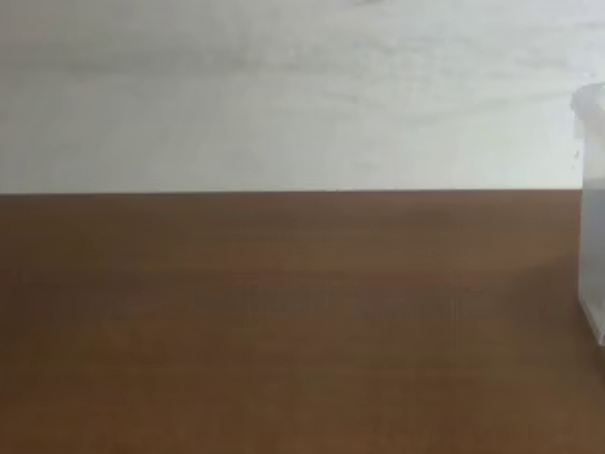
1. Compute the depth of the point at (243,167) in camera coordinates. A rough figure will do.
64 centimetres
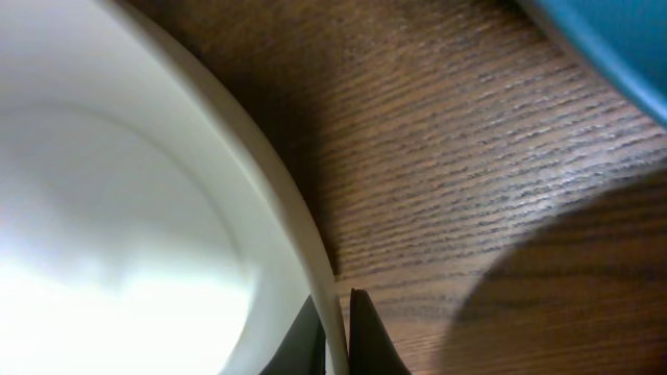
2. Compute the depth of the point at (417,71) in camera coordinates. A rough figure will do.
9 centimetres
